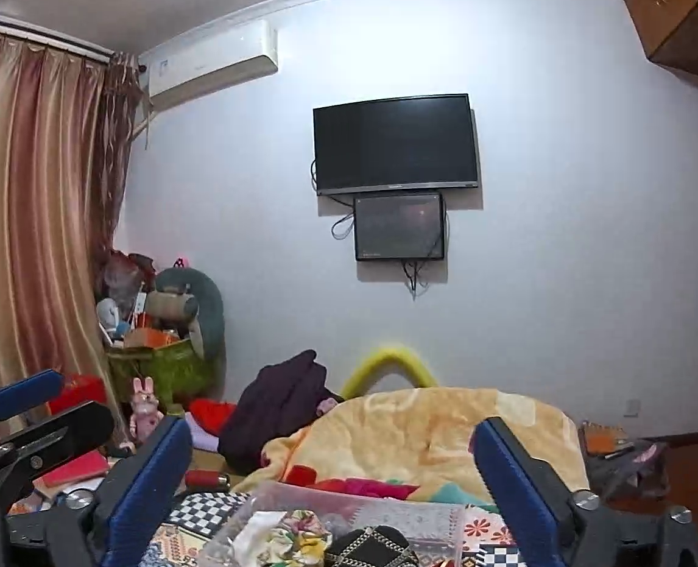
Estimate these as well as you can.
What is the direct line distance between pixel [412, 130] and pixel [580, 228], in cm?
86.4 centimeters.
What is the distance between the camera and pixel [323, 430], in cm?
94.2 centimeters.
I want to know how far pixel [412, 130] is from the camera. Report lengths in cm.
156.3 centimeters.
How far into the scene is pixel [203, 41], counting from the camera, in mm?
1785 millimeters.
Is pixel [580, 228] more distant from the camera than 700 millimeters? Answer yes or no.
Yes.
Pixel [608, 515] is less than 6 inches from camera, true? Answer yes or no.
Yes.
